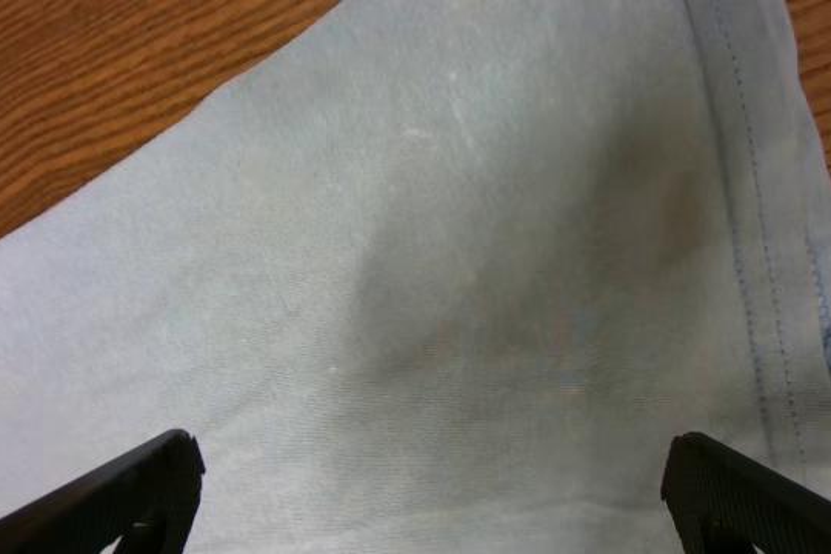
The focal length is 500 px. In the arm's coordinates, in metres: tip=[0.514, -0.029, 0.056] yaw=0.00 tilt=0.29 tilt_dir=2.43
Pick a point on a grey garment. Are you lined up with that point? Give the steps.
Grey garment: at (448, 271)
Spot straight below the gripper: (476, 345)
Error right in the image ≈ -0.009 m
Error up in the image ≈ 0.022 m
Image right, in the arm's axes = (cos(yaw), sin(yaw)) = (cos(0.00), sin(0.00)) = (1.000, 0.000)
Image up, in the arm's axes = (-sin(yaw), cos(yaw)) = (0.000, 1.000)
Move = error right × image right + error up × image up = -0.009 × (1.000, 0.000) + 0.022 × (0.000, 1.000) = (-0.009, 0.022) m
New position = tip + move = (0.514, -0.029) + (-0.009, 0.022) = (0.505, -0.007) m
Distance to move = √((-0.009)² + 0.022²) = 0.024 m
Lined up (within 0.02 m)? 0.024 ≥ 0.02, so no
